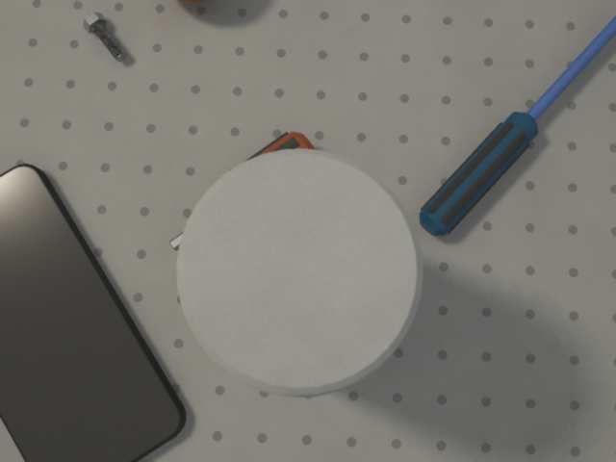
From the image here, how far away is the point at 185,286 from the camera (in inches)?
6.60

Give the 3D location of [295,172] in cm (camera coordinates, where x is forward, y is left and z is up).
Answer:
(17.2, 0.3, 1.5)

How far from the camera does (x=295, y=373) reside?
0.541ft

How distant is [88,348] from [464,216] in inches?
7.12

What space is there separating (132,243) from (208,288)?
0.497 feet

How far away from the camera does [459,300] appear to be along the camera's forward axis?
305 millimetres

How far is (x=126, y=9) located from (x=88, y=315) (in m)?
0.151

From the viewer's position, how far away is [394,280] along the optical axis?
168 mm

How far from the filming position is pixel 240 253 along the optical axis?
0.169 m

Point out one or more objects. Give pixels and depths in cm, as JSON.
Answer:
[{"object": "bolt", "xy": [103, 34], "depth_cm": 31.3}]

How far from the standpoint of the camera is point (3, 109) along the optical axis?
31.6 cm

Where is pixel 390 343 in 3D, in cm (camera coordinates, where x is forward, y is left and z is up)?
(16.6, -2.1, -2.9)

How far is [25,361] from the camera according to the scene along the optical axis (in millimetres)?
292

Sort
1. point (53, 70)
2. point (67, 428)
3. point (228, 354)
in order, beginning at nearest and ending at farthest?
point (228, 354)
point (67, 428)
point (53, 70)

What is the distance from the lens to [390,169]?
1.027ft

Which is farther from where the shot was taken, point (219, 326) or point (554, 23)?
point (554, 23)

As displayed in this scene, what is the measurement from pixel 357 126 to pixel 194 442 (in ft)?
0.544
